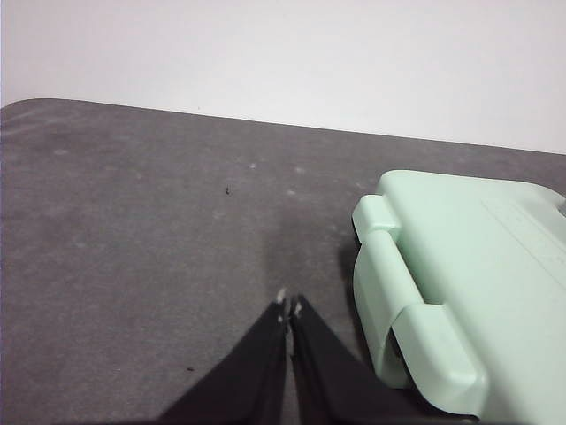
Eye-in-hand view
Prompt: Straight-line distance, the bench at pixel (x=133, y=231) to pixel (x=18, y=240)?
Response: 0.090 metres.

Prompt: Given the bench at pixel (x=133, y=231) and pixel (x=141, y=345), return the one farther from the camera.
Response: The bench at pixel (x=133, y=231).

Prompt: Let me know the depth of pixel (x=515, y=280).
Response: 0.229 metres.

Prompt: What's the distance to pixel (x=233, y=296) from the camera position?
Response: 0.316 metres.

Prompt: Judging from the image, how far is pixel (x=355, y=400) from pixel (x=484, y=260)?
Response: 0.203 metres.

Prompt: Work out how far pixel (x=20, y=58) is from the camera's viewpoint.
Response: 0.636 metres.

